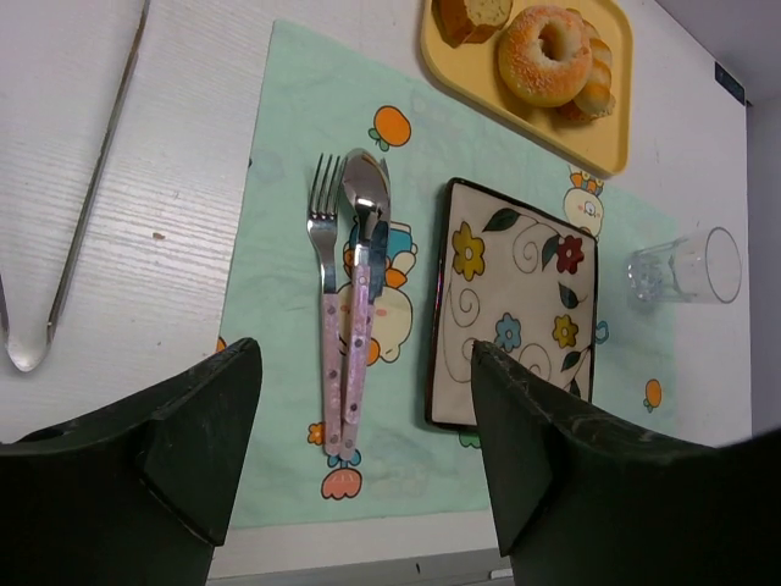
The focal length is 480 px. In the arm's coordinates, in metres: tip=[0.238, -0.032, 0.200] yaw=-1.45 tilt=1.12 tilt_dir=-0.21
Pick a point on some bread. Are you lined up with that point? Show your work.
Bread: at (470, 21)
Going straight down, the gripper lands at: (208, 355)
Offset right in the image ≈ 0.192 m
Offset up in the image ≈ 0.289 m
Image right, in the arm's axes = (cos(yaw), sin(yaw)) = (cos(-1.45), sin(-1.45)) = (0.121, -0.993)
Image up, in the arm's axes = (-sin(yaw), cos(yaw)) = (0.993, 0.121)
Move = offset right × image right + offset up × image up = 0.192 × (0.121, -0.993) + 0.289 × (0.993, 0.121) = (0.310, -0.156) m
New position = tip + move = (0.238, -0.032) + (0.310, -0.156) = (0.548, -0.188) m
Distance to move = √(0.310² + (-0.156)²) = 0.347 m
Lined up (within 0.02 m)? 0.347 ≥ 0.02, so no
